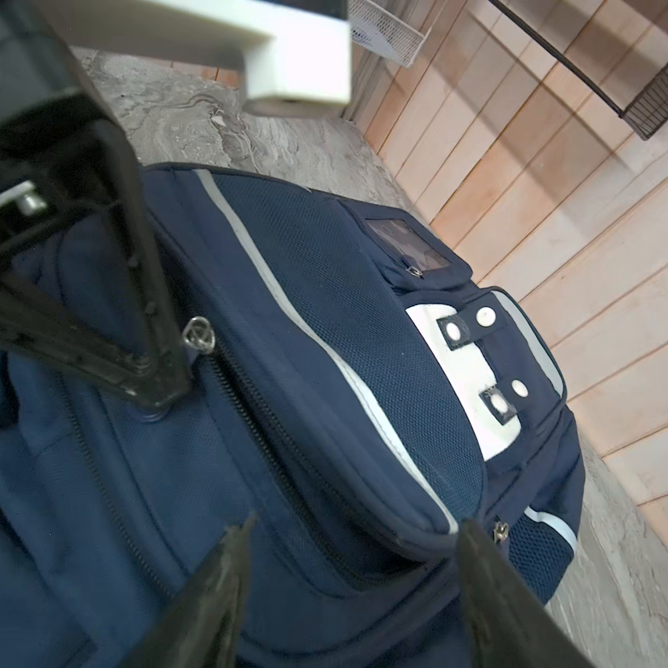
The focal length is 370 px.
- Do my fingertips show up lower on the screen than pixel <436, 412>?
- Yes.
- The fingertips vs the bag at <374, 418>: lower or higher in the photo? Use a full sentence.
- In the photo, the fingertips appear lower than the bag at <374, 418>.
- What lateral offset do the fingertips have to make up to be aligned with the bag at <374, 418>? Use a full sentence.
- Lining my fingers up with the bag at <374, 418> takes a sideways move of 1.2cm to the right.
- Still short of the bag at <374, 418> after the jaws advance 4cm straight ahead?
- yes
